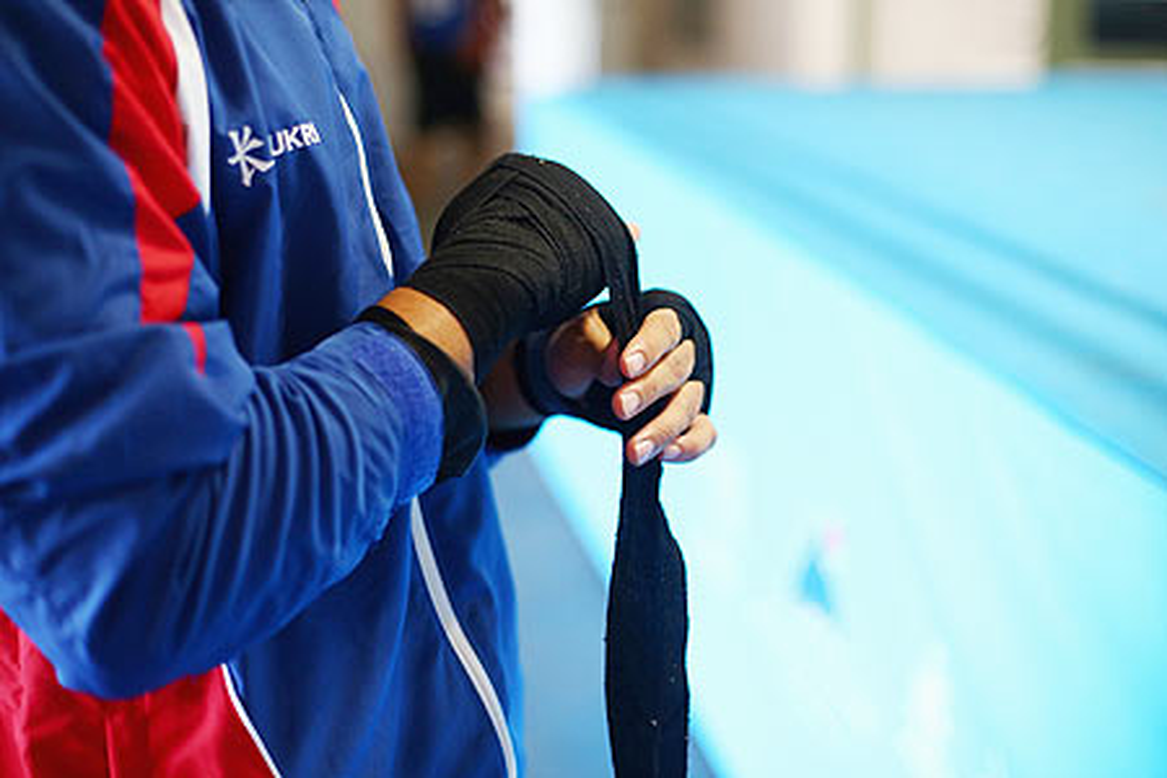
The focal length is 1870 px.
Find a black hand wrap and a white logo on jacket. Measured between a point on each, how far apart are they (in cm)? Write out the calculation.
Black hand wrap: at (519, 252), depth ≈ 128.4 cm
White logo on jacket: at (271, 146), depth ≈ 121.0 cm
Offset in the image plane ≈ 17.1 cm
Depth offset = 128.4 - 121.0 = 7.4 cm
Straight-line distance = √(offset in the image plane² + depth offset²) = √(17.1² + 7.4²) = 18.6 cm
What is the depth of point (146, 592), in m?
1.098
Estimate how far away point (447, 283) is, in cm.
124.6
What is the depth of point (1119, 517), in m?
1.449
